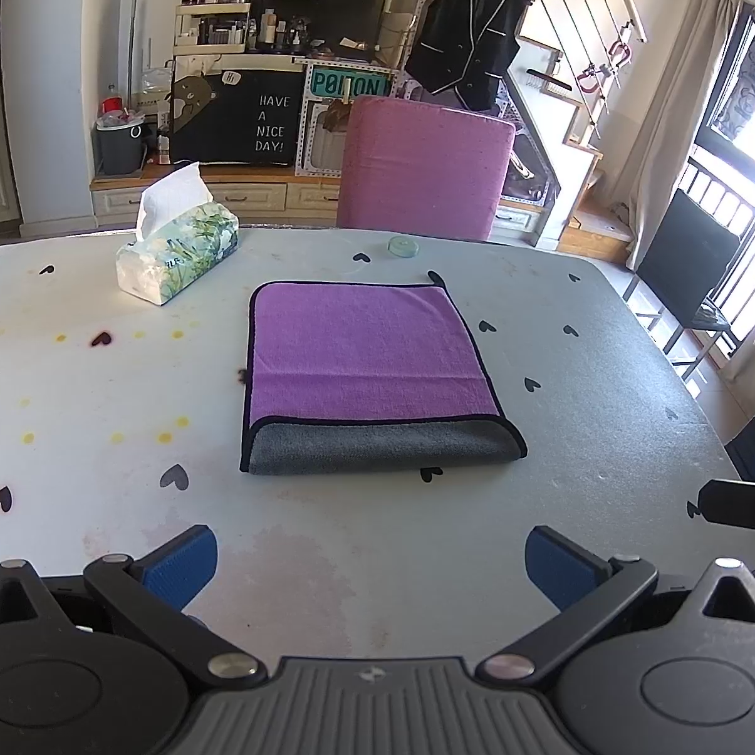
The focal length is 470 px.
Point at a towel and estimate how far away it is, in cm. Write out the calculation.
Pixel: (369, 374)
Opposite edges: (245, 369), (491, 379)
Span in pixels = sqrt((491 - 245)^2 + (379 - 369)^2) = 246 px
Real span: about 29.3 cm
Distance from the camera = focal length * real span / span in pixels = 470 * 29.3 / 246 = 56.0 cm
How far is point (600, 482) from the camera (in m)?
0.497
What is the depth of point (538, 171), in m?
2.109
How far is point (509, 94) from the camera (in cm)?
172.4
